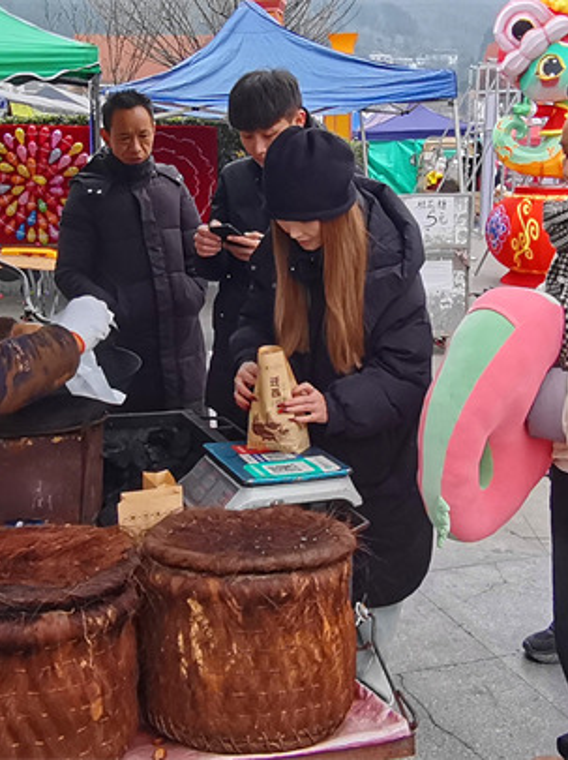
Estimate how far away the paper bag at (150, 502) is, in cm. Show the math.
Endpoints: (117, 524), (182, 486)
True size ≈ 16.5 cm
Size in the image = √((182 − 117)² + (524 − 486)²) = 75 px
Focal length ≈ 1020 px
Depth = focal length × true size ÷ size in the image = 1020 × 16.5 ÷ 75 = 224.4 cm
